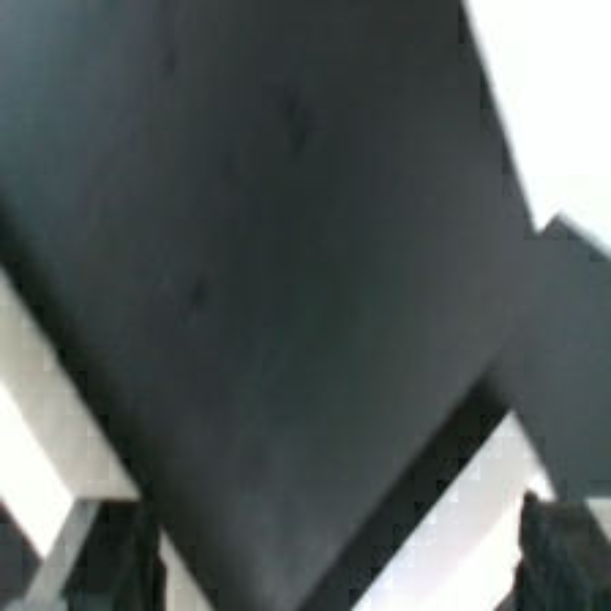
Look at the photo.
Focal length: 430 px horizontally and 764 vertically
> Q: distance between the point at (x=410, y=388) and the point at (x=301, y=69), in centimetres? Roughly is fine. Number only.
10
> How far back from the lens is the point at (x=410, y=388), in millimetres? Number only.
206
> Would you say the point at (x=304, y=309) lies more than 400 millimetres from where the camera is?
No.
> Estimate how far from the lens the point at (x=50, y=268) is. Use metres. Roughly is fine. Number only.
0.19
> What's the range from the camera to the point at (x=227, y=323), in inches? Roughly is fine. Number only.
8
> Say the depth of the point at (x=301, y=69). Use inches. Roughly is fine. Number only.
7
